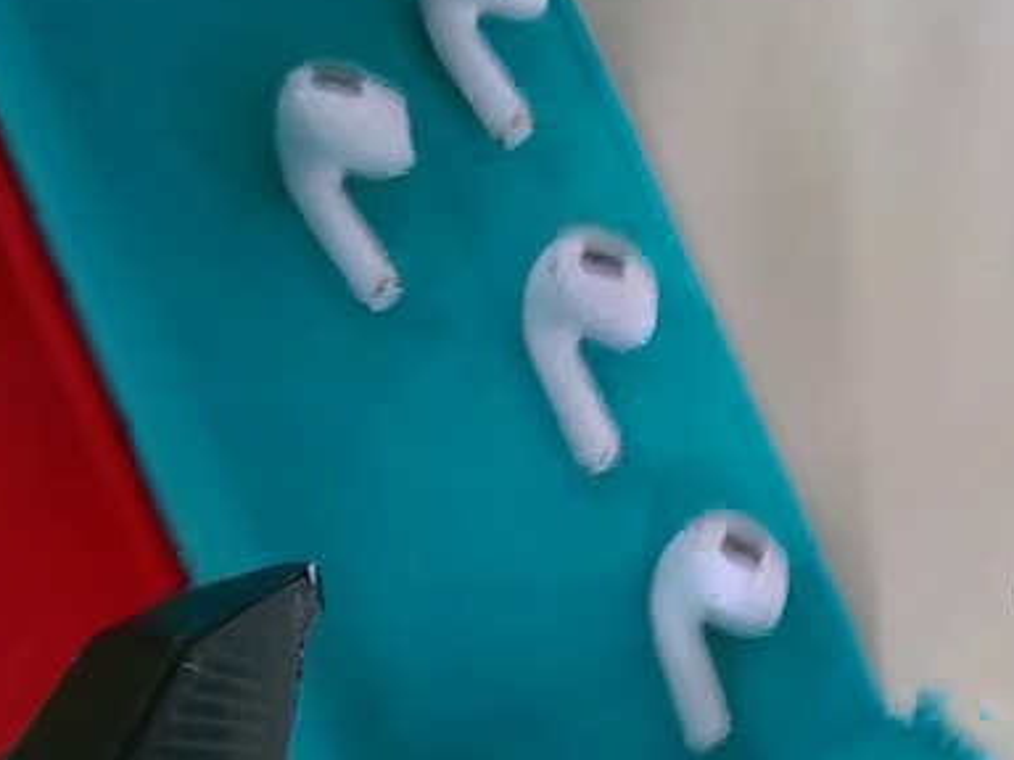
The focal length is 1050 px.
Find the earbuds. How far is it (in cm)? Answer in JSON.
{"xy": [582, 307], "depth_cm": 17.4}
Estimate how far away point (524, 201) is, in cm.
19.2
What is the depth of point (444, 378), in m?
0.186
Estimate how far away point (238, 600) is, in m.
0.087
